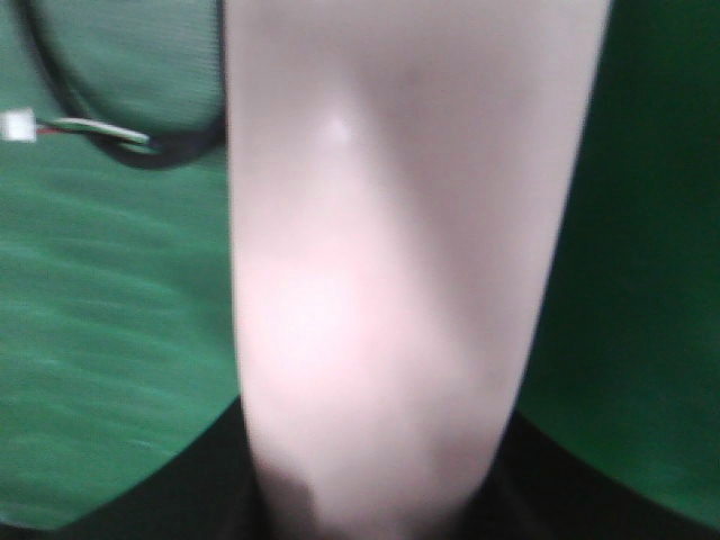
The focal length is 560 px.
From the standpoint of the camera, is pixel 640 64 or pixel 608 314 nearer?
pixel 640 64

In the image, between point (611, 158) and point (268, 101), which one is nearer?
point (268, 101)

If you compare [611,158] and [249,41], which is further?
[611,158]

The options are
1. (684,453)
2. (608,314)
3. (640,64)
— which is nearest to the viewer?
(640,64)

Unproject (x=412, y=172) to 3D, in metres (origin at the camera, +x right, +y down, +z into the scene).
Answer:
(0.006, -0.009, 0.067)

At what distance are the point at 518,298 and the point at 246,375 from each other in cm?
4.2

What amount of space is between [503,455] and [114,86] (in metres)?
0.115

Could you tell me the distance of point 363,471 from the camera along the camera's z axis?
79 mm

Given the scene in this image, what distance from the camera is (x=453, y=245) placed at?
7.1cm

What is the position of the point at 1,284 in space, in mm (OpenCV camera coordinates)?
(-103, 10, 161)

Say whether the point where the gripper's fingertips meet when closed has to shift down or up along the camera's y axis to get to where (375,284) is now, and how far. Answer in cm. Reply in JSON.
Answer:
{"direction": "up", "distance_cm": 2.6}

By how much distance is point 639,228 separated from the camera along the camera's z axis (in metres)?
0.138

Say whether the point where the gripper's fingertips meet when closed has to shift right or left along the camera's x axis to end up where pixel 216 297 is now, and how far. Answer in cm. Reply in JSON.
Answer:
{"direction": "left", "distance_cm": 4.1}

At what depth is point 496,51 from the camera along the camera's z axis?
0.062 m

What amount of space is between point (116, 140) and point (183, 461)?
82mm

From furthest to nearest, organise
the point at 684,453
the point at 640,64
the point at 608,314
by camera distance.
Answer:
1. the point at 684,453
2. the point at 608,314
3. the point at 640,64

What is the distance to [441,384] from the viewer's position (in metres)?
0.077

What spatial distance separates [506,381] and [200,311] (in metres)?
0.105

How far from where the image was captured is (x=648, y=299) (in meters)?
0.148

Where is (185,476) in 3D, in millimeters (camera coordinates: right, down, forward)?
(-24, 31, 77)

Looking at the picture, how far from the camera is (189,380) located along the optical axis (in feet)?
0.571

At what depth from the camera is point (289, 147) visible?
6.8 centimetres

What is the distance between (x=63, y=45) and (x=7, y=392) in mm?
118

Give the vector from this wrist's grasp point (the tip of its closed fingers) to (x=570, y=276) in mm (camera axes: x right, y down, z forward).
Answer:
(55, -23, 25)

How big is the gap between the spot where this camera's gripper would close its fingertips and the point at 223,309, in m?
0.057

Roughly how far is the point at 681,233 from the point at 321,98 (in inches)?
4.40

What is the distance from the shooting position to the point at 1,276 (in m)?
0.160
